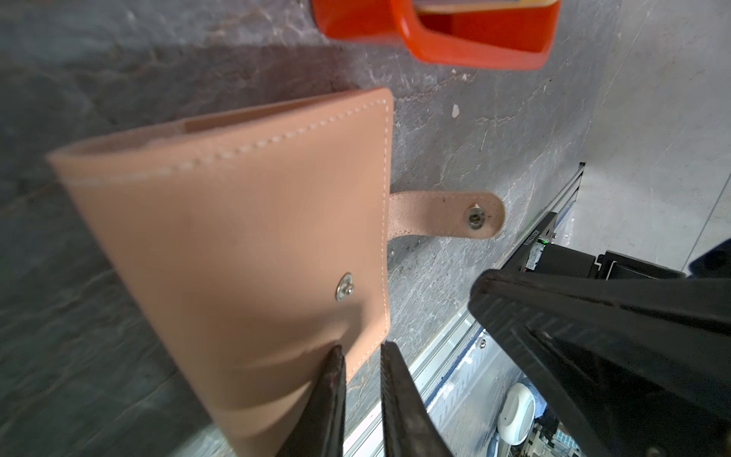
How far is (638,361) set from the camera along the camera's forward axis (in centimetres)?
6.7

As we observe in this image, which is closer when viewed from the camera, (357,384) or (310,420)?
(310,420)

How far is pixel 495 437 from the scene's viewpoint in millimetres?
534

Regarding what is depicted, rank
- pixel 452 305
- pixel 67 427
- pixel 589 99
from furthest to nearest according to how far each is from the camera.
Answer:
pixel 589 99 > pixel 452 305 > pixel 67 427

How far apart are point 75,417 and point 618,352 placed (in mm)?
138

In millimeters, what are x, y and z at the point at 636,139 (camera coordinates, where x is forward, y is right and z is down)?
(446, 476, -125)

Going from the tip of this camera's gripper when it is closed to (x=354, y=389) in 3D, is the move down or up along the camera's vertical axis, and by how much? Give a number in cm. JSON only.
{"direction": "down", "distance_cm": 3.8}

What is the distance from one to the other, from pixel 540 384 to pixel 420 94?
117 millimetres

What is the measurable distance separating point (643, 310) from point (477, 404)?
36.8 cm

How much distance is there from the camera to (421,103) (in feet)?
0.389

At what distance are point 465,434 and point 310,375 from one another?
38.7cm

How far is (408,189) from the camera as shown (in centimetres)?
12.7

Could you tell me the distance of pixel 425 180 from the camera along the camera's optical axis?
13.6cm

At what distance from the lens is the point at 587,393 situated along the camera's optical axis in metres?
0.091

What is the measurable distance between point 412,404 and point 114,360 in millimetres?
76

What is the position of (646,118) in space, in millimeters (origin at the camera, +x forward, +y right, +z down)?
(430, 475, -154)

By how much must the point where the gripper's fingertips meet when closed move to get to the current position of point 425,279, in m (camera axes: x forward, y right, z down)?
(0.070, 0.039, -0.013)

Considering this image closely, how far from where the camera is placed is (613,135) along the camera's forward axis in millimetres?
464

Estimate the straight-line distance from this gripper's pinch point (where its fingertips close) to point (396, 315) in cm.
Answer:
6.0

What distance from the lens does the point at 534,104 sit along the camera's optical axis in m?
0.223

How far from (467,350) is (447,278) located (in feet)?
0.383

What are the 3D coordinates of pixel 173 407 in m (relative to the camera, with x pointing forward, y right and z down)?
(0.076, -0.057, 0.053)

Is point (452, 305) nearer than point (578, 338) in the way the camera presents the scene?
No

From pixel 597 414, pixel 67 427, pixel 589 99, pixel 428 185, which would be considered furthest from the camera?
pixel 589 99

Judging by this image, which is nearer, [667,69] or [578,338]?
[578,338]

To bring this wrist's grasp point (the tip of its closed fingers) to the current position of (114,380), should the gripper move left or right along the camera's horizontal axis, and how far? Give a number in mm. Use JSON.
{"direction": "left", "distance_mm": 62}

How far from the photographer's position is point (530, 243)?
0.316 meters
